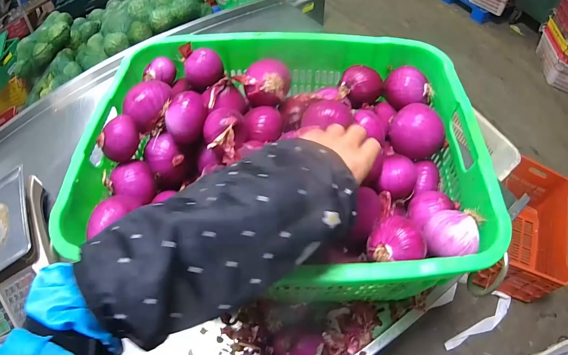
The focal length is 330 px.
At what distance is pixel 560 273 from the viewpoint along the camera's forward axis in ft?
3.509

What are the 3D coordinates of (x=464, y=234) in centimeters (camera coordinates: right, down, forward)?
(21.1, 6.7, 34.5)

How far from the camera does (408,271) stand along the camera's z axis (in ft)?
1.019

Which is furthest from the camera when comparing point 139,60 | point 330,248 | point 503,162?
point 503,162

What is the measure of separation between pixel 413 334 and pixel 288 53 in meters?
1.244

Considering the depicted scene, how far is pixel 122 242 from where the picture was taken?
208 mm

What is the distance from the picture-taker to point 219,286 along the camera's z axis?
220mm

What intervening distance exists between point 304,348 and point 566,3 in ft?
10.654

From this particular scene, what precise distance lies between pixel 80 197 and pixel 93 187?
0.042 m

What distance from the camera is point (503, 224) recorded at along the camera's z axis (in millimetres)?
333

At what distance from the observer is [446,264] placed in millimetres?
311

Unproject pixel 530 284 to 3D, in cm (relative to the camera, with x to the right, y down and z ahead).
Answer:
(108.0, 47.7, 111.7)

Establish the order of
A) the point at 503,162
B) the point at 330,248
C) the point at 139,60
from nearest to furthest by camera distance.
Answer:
the point at 330,248, the point at 139,60, the point at 503,162

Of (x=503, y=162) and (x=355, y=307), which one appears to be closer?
(x=355, y=307)

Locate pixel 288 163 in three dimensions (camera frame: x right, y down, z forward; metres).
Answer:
(0.004, -0.012, 0.281)

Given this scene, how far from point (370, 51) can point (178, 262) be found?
1.641 ft

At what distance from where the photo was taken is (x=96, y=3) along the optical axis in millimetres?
2244

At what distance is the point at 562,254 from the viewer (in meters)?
1.138

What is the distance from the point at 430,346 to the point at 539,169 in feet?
3.558

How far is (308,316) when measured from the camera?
22.45 inches

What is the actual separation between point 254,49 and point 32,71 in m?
2.141

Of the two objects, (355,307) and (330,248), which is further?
(355,307)
